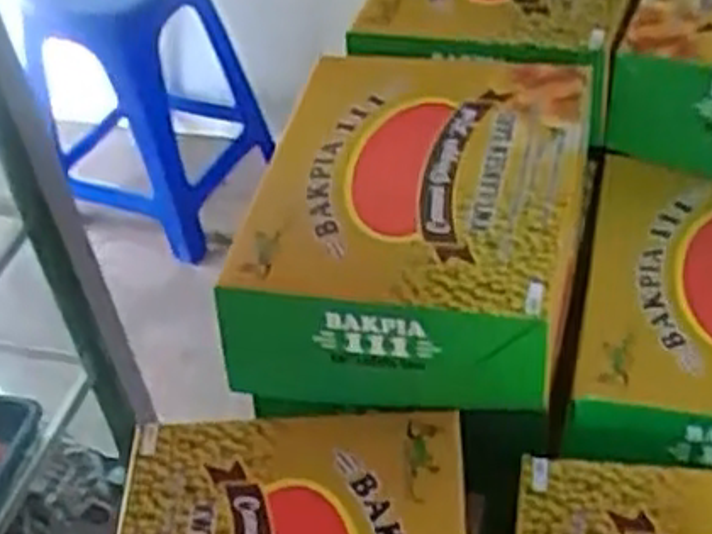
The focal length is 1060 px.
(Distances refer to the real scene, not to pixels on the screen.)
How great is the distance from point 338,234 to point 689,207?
165 millimetres

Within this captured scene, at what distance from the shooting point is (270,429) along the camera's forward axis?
0.405 m

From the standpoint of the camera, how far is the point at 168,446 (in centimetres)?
40.1

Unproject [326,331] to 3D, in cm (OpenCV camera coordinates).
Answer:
(-1.1, 2.4, 39.6)

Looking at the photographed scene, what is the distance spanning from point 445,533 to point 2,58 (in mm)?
732

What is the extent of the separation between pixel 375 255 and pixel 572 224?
7.8 centimetres

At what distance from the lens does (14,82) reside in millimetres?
962

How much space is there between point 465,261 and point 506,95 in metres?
0.100

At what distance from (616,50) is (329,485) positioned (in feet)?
0.757

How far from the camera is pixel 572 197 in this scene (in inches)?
16.34

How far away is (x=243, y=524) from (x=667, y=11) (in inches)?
11.73

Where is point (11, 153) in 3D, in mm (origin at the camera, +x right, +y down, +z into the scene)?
(-320, -103, 1011)

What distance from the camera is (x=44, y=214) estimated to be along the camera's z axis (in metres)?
1.050

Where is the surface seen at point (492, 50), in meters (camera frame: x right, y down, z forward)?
(0.063, -0.098, 0.496)

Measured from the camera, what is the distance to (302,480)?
38.4cm

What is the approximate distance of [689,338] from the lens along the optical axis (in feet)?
1.360

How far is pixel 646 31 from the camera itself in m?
0.479

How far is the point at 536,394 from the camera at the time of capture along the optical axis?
392 mm
